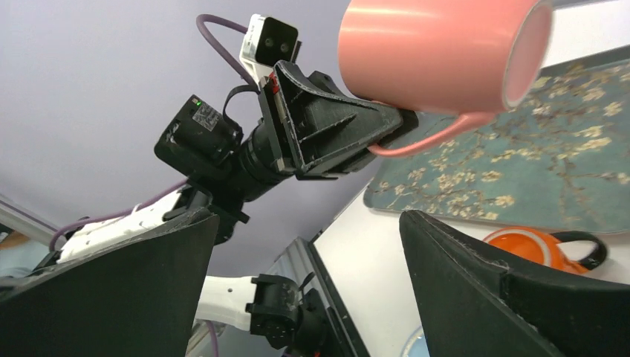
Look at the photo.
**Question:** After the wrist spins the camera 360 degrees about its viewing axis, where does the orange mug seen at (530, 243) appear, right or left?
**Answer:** Right

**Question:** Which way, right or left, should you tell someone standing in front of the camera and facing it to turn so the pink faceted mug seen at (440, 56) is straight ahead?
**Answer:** Left

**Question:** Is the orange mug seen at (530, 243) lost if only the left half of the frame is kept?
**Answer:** Yes

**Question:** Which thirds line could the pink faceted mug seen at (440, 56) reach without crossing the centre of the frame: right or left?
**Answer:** Right

